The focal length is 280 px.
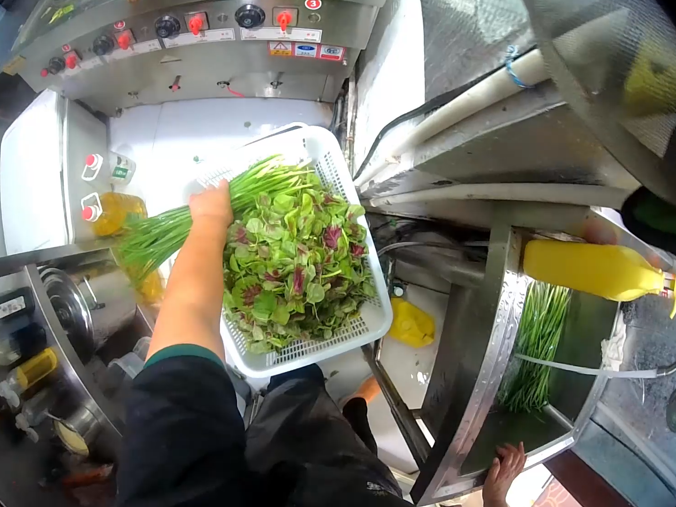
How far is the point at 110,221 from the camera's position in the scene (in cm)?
76.2

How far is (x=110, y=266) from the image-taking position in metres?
0.767

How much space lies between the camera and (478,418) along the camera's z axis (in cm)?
36.4

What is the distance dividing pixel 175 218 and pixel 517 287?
0.631 m

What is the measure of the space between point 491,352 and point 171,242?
603mm

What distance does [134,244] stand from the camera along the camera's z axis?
18.70 inches

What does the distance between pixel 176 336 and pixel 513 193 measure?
390 mm

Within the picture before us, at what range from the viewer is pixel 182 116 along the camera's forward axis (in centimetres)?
92.8

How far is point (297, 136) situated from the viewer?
0.714m

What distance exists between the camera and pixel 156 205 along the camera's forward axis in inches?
38.58

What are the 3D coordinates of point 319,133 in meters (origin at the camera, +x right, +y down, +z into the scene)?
(-0.045, -0.314, 0.683)

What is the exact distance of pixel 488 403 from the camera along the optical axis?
366 millimetres

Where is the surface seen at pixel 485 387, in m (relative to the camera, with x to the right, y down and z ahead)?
(0.231, 0.201, 0.351)

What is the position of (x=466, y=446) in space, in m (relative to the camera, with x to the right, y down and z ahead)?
(0.239, 0.342, 0.377)

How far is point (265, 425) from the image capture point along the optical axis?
45.6 centimetres
